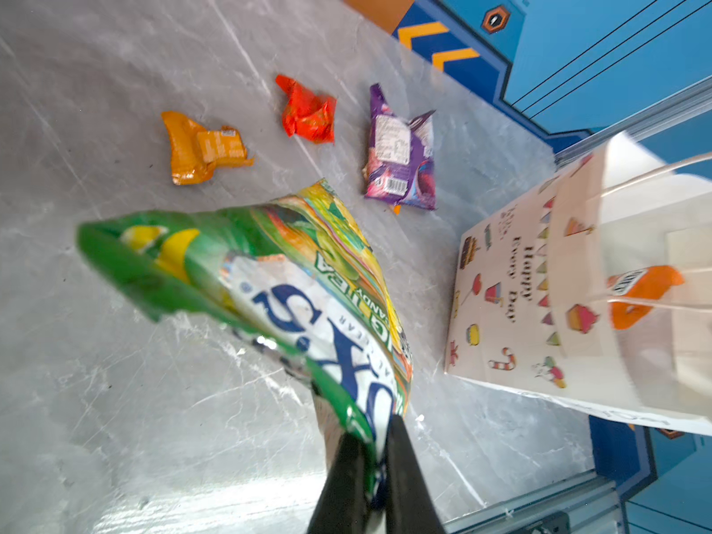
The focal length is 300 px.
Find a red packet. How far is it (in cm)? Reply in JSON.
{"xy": [307, 115], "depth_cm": 36.2}
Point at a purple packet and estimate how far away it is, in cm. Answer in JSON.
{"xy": [399, 169], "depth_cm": 41.5}
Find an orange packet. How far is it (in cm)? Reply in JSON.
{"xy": [204, 149], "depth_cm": 30.6}
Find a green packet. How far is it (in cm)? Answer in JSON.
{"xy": [316, 312], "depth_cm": 8.4}
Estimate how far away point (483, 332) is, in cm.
34.9
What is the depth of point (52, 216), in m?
0.248
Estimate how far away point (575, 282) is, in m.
0.221
